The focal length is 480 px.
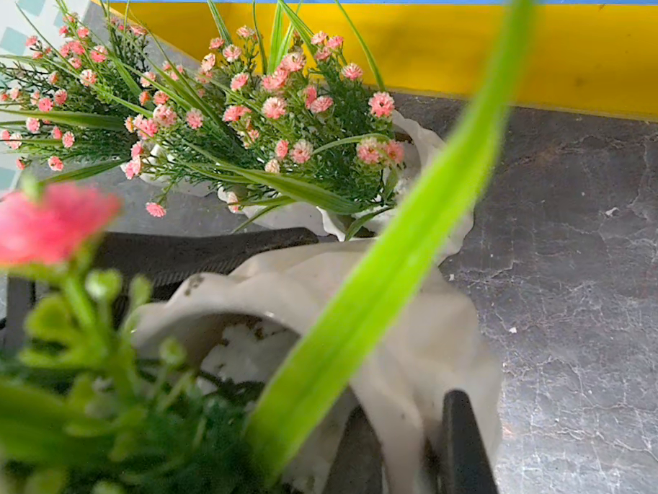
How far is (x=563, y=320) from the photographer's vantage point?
0.973 ft

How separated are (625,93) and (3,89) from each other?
0.44 m

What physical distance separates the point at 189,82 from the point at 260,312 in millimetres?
233

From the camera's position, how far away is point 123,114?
15.62 inches

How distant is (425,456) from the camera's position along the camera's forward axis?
88 mm

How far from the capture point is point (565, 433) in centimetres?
29.0

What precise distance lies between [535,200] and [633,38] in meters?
0.12

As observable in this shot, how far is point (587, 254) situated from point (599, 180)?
0.05m

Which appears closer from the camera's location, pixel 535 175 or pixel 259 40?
pixel 259 40

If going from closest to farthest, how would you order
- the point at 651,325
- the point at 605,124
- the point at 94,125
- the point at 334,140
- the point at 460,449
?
the point at 460,449 → the point at 334,140 → the point at 651,325 → the point at 605,124 → the point at 94,125

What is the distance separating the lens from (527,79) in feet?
1.04

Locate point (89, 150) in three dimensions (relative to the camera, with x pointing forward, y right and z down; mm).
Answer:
(393, -179, -72)

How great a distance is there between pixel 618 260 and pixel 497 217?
0.08 metres

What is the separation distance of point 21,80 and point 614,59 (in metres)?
0.42

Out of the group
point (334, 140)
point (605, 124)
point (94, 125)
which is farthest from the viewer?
point (94, 125)

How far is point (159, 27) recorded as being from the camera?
1.501 ft

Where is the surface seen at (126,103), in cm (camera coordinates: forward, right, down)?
(36.9, -14.6, -10.1)

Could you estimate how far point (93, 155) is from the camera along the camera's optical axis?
1.317 feet

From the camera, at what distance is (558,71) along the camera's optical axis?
30.5cm

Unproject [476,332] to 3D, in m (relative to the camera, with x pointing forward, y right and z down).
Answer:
(0.109, 0.034, 0.018)

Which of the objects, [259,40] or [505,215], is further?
[505,215]

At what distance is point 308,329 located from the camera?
0.10 m
